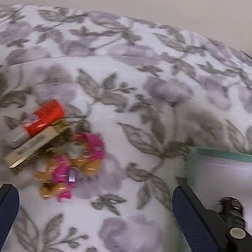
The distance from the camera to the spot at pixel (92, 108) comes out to 0.274 meters.
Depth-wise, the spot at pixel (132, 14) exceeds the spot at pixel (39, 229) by 0.187 meters.
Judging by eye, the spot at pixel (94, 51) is 0.321 meters from the camera.
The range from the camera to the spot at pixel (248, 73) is 0.358 meters.
